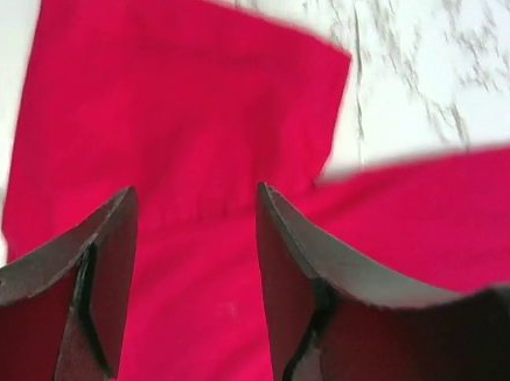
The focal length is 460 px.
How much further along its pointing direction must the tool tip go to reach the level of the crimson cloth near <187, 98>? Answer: 11.7 centimeters.
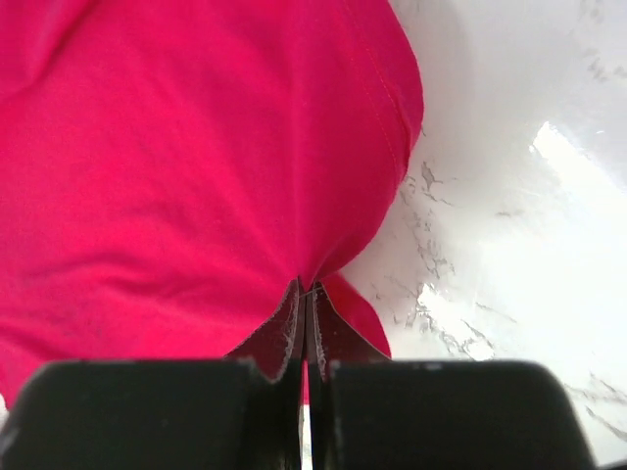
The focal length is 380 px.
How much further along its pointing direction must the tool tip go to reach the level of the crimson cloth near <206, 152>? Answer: 10.3 centimeters.
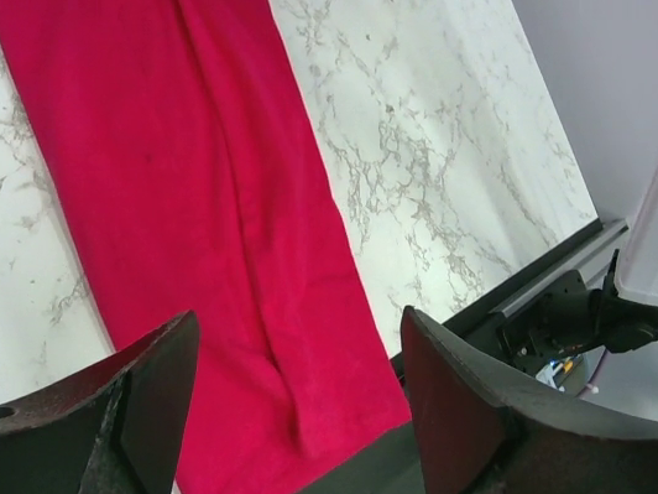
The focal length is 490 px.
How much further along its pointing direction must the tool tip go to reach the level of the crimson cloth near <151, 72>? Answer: 26.1 centimeters.
